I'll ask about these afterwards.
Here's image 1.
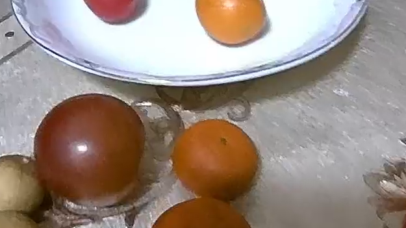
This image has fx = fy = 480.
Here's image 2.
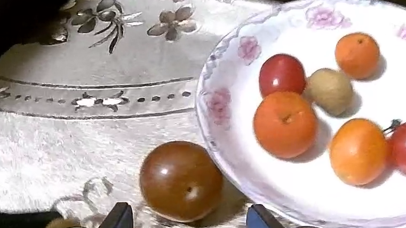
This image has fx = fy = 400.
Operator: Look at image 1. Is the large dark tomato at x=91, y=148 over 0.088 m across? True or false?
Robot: False.
